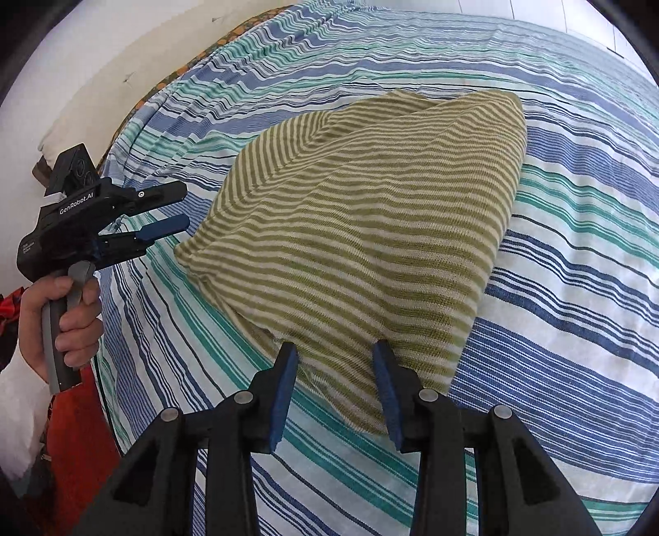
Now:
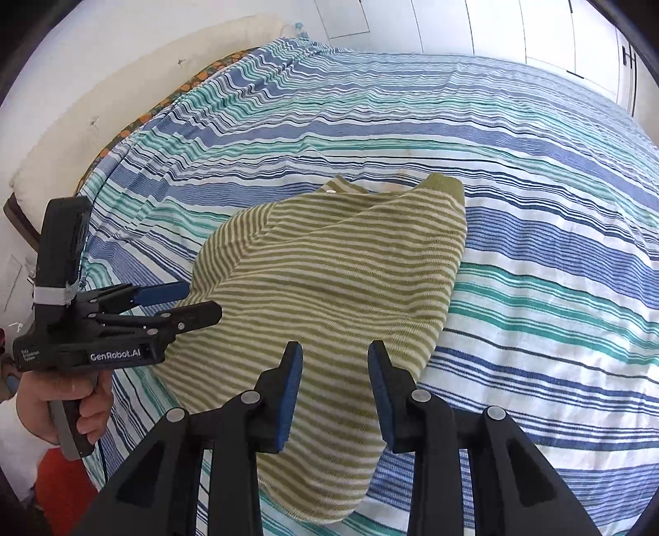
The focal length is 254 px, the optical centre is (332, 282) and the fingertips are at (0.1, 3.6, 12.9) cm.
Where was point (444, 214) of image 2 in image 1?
[506, 107]
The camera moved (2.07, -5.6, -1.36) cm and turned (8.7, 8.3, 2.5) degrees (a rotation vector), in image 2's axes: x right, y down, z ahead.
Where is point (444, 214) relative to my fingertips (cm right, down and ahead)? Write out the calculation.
Same point in image 1: (506, 107)
Lens distortion: too large to triangulate
Depth ≈ 18.7 cm
Right of the camera ≈ 9.1 cm
Down from the camera ≈ -5.5 cm
From the fingertips = (right, down, depth) − fingertips = (9.1, -5.5, 18.7) − (0.1, 3.6, 12.9) = (9.0, -9.1, 5.8) cm
Would closing now pinch that exact spot? no
